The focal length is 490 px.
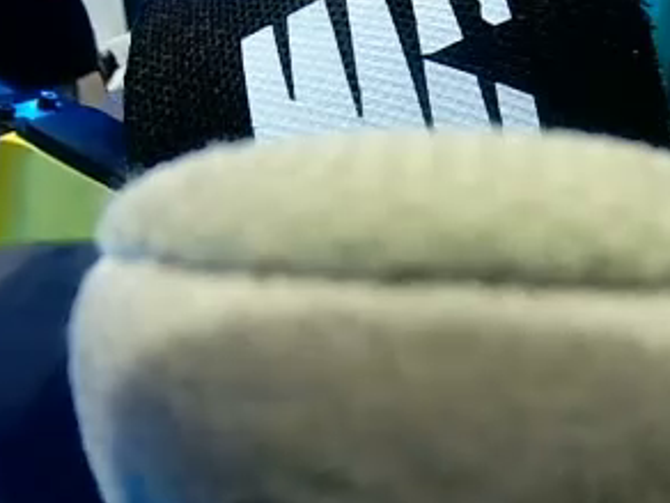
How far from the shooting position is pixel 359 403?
0.119ft

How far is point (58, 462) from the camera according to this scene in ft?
0.49

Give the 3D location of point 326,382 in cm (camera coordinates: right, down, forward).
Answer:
(-0.1, 1.0, 3.7)

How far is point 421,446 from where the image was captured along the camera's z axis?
0.115 ft

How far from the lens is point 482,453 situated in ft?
0.11

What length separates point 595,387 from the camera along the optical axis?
0.03 m

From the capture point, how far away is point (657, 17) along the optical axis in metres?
0.28

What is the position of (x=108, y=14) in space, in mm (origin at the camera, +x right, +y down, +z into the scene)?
(-2413, -2424, 4156)

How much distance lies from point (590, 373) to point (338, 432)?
0.068 feet

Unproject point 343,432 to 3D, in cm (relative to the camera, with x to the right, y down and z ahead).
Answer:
(0.0, 1.4, 3.6)

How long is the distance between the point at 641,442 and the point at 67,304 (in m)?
0.26

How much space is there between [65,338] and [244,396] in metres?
0.21

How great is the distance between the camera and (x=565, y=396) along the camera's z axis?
0.108ft

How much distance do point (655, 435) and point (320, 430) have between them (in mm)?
28

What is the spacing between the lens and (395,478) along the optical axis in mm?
35

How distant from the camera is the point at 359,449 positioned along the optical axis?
3.6 centimetres
